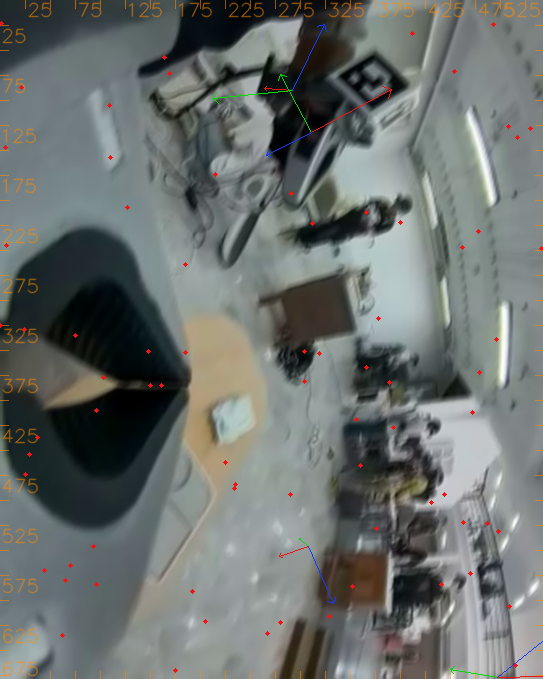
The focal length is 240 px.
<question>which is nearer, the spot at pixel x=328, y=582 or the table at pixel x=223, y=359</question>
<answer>the table at pixel x=223, y=359</answer>
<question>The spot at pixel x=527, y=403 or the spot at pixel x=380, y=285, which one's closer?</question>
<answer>the spot at pixel x=527, y=403</answer>
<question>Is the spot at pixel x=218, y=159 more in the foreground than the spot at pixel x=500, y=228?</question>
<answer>yes</answer>
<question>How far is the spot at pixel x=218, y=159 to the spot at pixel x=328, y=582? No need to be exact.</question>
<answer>3.9 m</answer>
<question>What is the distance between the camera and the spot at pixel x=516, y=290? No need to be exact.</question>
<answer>2.3 m</answer>
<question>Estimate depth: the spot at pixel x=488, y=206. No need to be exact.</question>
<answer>2.6 m</answer>
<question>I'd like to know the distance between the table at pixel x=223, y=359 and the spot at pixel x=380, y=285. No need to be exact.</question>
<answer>5.7 m</answer>
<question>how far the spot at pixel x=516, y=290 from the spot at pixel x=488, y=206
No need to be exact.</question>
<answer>1.3 m</answer>
